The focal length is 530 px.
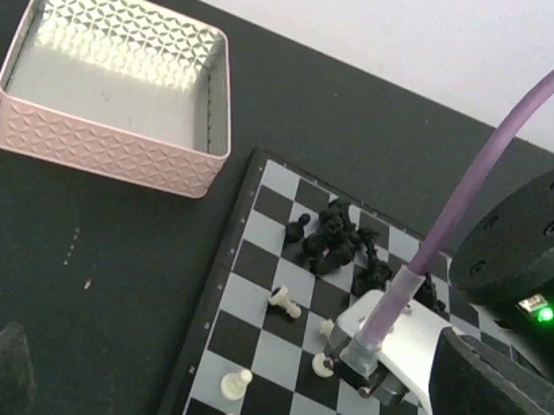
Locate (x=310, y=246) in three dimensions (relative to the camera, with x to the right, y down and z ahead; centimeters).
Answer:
(2.5, 3.0, 42.1)

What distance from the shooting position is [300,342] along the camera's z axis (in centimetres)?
36.9

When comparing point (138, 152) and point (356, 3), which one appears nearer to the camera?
point (138, 152)

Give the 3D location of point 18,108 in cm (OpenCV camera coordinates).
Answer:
(-17.1, -6.5, 33.4)

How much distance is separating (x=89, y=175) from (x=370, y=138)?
325 millimetres

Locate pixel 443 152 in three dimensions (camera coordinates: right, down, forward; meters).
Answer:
(0.199, -0.067, 0.651)

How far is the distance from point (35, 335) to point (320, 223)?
238 millimetres

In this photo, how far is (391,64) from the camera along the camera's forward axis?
729mm

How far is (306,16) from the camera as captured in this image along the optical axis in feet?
2.192

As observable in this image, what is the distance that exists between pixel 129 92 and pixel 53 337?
0.231 metres

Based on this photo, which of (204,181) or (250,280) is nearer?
(250,280)

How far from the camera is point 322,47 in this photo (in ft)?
2.311

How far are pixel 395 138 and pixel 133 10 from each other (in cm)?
32.2

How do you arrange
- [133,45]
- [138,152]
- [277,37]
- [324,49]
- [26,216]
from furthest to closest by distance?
[324,49] > [277,37] > [133,45] > [138,152] > [26,216]

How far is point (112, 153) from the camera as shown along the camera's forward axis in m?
0.372

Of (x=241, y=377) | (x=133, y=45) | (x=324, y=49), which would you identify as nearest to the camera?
(x=241, y=377)

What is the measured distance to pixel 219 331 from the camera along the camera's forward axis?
0.343m

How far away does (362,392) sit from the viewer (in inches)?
9.52

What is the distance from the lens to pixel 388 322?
219mm

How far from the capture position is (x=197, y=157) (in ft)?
1.255

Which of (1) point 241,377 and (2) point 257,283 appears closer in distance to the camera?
(1) point 241,377

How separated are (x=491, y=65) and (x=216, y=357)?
23.29 inches

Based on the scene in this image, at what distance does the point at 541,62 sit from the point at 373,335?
64.8 centimetres
